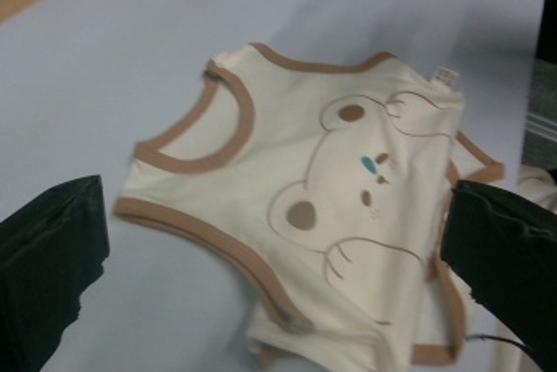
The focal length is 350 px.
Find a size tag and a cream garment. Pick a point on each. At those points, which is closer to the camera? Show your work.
Size tag: at (446, 78), depth ~ 33.8 cm
Cream garment: at (292, 174), depth ~ 26.8 cm
Comparison: 26.8 < 33.8
Answer: cream garment
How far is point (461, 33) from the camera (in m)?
0.383
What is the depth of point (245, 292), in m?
0.219
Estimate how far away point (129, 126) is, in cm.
28.9
